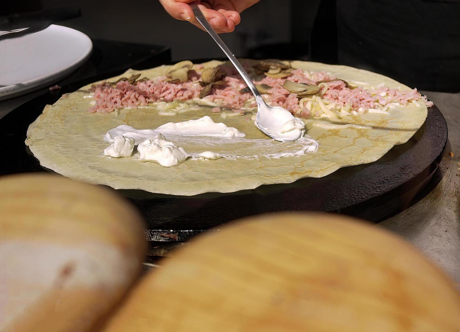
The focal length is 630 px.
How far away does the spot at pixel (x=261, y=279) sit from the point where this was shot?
Approx. 0.365m

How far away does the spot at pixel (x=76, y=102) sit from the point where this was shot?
Approx. 0.670m

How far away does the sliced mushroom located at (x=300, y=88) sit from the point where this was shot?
Approx. 0.662m

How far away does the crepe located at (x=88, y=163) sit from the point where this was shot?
Approx. 0.545m

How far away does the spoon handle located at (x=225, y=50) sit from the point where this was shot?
Approx. 0.658m

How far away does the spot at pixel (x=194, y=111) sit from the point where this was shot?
Approx. 0.657m

